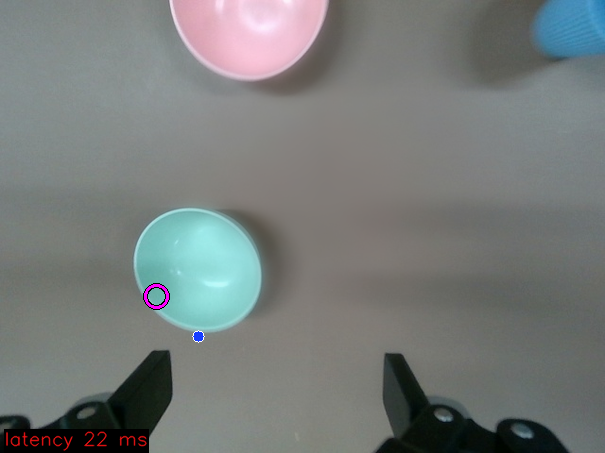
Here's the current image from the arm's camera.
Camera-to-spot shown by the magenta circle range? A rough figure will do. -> The depth is 40 cm.
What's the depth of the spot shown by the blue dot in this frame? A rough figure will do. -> It's about 46 cm away.
